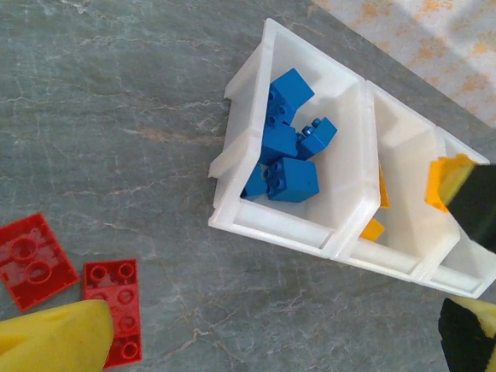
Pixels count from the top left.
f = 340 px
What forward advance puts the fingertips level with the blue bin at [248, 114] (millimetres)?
194 millimetres
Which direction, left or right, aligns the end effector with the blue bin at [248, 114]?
left
